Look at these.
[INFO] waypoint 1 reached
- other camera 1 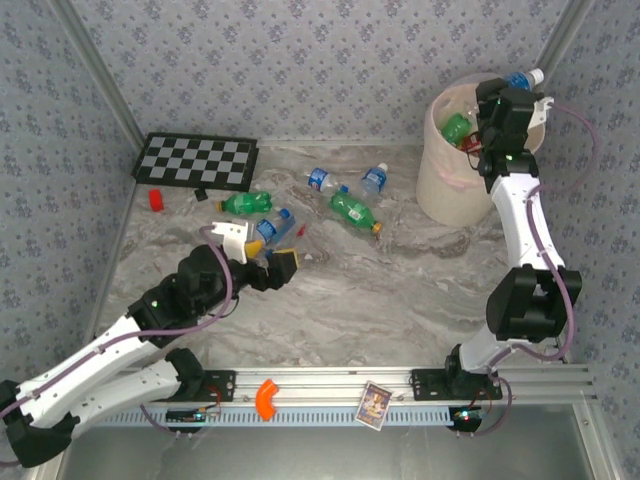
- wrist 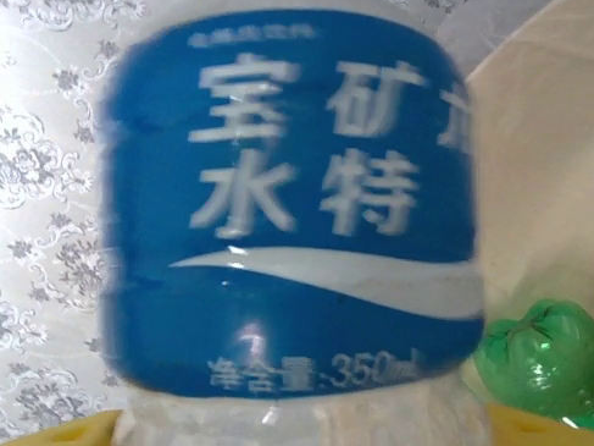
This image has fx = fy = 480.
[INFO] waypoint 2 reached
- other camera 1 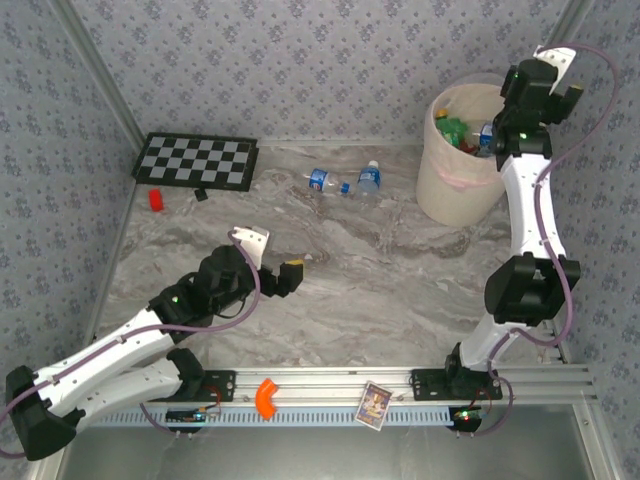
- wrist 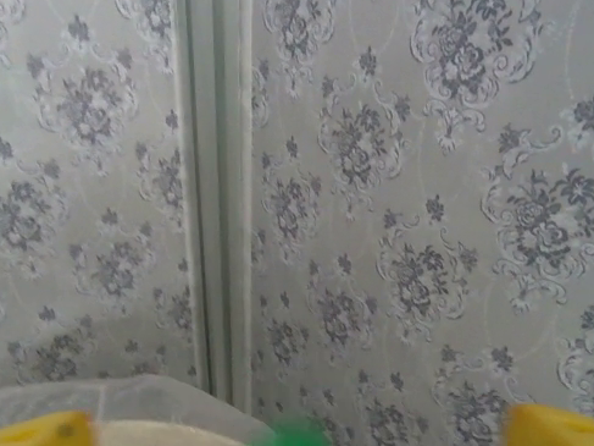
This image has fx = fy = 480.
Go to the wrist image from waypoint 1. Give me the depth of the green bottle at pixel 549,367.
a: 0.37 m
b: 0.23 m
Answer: b
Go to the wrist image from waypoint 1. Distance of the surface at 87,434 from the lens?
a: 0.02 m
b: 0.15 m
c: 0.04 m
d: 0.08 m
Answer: d
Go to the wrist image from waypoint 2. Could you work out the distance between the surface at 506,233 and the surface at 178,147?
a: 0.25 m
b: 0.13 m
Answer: a
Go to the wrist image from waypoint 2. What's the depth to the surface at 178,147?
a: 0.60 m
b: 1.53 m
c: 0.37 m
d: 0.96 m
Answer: c
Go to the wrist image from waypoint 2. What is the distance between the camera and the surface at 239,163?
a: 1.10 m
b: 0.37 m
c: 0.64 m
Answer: b
